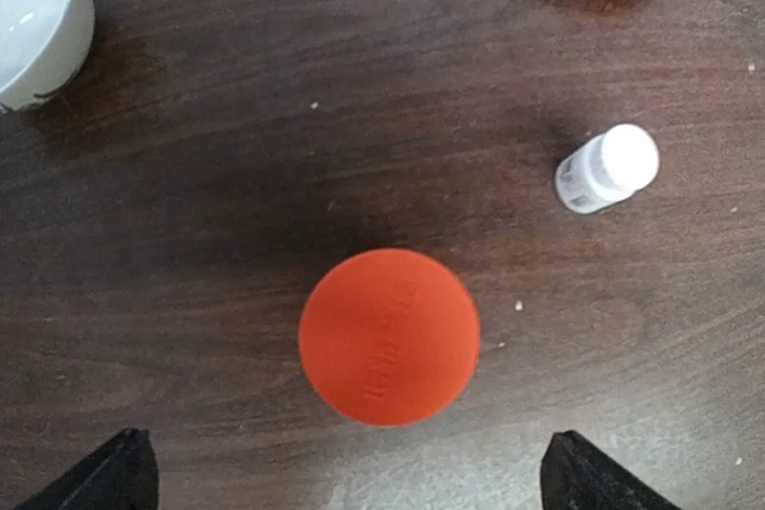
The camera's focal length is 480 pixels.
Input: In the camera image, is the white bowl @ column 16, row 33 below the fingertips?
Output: No.
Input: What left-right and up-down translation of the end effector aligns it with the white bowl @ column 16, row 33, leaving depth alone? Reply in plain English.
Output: In its own frame, the gripper should go toward the white bowl @ column 16, row 33 by 233 millimetres to the left and 97 millimetres up.
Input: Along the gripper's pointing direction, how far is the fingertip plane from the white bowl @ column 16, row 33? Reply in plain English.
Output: Looking down the gripper's axis, the fingertips are behind the white bowl @ column 16, row 33 by 225 millimetres.
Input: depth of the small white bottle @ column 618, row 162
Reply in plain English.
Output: In this image, the depth of the small white bottle @ column 618, row 162 is roughly 182 millimetres.
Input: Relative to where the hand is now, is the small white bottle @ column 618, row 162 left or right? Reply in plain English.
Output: The side of the gripper that the small white bottle @ column 618, row 162 is on is the right.
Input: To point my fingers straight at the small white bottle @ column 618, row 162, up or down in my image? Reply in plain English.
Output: In image space, the end effector points at the small white bottle @ column 618, row 162 after moving up.
